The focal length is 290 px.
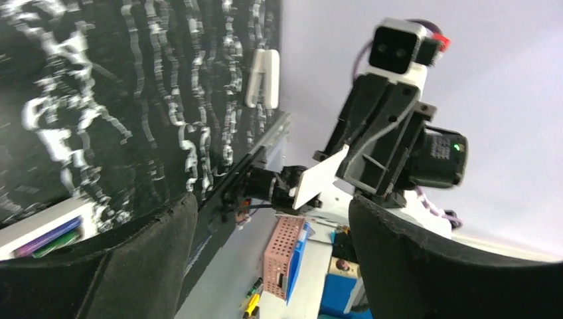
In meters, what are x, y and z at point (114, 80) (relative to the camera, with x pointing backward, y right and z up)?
(-0.240, -0.137, 0.069)

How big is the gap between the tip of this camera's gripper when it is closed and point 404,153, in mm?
162

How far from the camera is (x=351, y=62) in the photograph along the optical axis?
2.220ft

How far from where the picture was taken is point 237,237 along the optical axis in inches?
24.23

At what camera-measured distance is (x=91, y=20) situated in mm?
210

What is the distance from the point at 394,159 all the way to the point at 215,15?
283 millimetres

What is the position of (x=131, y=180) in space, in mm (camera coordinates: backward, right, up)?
(-282, -143, -18)

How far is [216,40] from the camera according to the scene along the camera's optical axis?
381 mm

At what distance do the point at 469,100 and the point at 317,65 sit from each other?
35.1cm

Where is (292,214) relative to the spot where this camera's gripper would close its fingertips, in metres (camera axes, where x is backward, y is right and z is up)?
(-0.392, 0.032, -0.080)

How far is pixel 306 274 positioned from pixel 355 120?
902mm

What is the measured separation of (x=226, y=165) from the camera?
0.493 metres

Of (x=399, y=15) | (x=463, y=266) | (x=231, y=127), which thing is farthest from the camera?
(x=399, y=15)

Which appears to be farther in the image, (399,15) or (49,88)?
(399,15)

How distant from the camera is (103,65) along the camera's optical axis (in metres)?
0.227

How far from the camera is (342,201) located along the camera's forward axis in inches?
21.13

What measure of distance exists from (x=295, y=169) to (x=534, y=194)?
2.017ft

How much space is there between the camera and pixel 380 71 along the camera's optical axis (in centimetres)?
28.4

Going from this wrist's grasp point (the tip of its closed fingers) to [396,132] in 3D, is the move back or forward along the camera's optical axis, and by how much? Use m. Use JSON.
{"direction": "forward", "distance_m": 0.098}

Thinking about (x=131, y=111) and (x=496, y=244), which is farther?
(x=496, y=244)

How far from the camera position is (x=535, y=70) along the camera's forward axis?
0.564 metres

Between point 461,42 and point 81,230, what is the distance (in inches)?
27.92

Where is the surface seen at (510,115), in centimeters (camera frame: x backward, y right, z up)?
(-61.8, 51.2, 10.3)

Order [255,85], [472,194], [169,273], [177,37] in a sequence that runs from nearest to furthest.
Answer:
[169,273] → [177,37] → [255,85] → [472,194]

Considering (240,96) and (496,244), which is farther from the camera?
(496,244)

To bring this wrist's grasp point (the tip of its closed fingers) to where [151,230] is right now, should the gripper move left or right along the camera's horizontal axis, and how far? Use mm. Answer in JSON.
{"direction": "left", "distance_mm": 39}

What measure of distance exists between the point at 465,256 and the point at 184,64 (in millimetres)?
328
